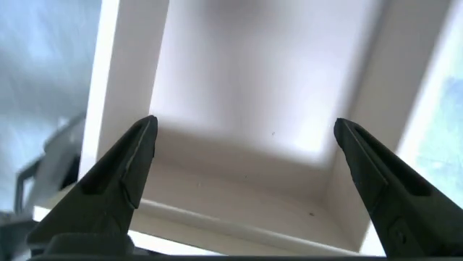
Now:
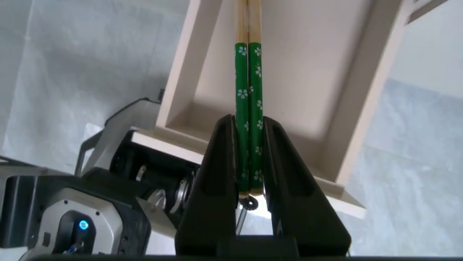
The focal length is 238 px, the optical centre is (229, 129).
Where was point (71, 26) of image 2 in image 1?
out of view
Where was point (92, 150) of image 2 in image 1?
[33, 181]
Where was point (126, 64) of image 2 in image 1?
[74, 62]
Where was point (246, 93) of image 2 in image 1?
moved
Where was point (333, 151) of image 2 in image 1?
[348, 191]
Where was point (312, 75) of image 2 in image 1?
[312, 78]
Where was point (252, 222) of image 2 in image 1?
hidden
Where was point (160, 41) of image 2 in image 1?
hidden
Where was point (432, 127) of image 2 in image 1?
[446, 119]
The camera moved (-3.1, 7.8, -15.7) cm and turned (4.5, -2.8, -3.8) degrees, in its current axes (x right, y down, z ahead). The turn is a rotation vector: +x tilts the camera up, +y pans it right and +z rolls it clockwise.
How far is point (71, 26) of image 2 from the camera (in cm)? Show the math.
Same point in image 1: out of view, so can't triangulate
Depth ~ 97.2 cm
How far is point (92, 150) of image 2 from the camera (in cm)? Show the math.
Same point in image 1: (33, 181)
Lens distortion: small
Without the rotation = (33, 181) rotated by (-4.5, 2.8, 3.8) degrees = (45, 186)
Disparity in x = 45 - 92 = -47 px
Pixels from centre = 45 - 229 = -184 px
Depth = (focal length * move right - pixels from centre * move ahead) / disparity = (238 * (-3.1) - (-184) * (-15.7)) / (-47) = (-737.8 - 2888.8) / (-47) = -3626.6 / (-47) = 77.2 cm
